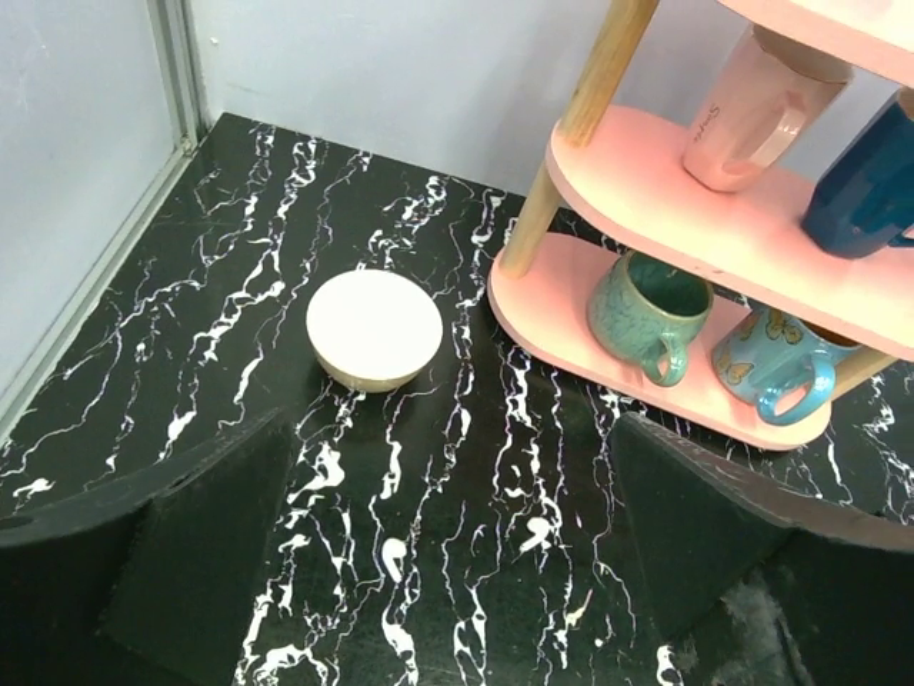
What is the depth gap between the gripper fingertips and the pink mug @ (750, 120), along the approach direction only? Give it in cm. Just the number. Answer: 30.6
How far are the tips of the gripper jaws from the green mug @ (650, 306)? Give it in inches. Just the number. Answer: 15.2
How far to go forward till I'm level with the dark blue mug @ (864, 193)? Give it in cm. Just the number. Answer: 27.6
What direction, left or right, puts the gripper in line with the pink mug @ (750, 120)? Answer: right
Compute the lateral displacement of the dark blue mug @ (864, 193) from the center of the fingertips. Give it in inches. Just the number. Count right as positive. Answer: 12.0
